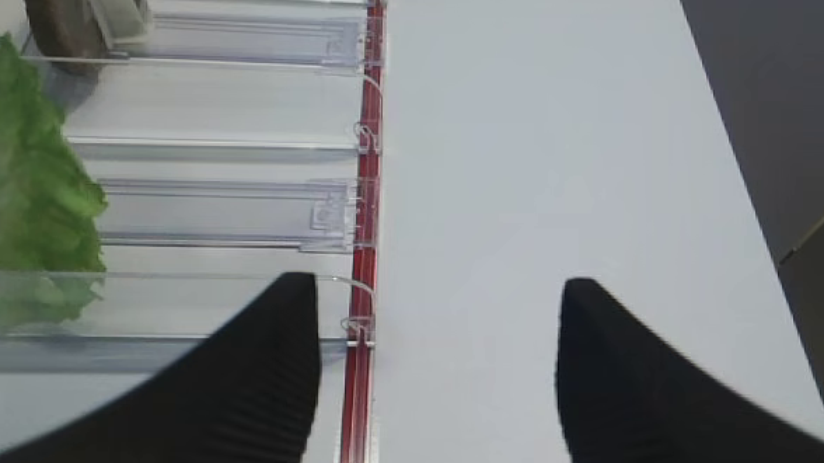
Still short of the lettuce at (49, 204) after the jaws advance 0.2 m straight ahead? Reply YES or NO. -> NO
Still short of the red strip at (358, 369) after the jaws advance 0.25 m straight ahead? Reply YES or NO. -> NO
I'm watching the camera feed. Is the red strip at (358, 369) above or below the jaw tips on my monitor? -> below
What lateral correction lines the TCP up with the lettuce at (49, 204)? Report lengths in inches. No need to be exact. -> 6 in to the left
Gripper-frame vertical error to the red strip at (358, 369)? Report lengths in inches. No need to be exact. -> 5 in down
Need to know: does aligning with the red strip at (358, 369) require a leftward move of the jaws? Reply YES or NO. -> YES
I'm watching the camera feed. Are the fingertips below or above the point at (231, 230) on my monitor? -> below
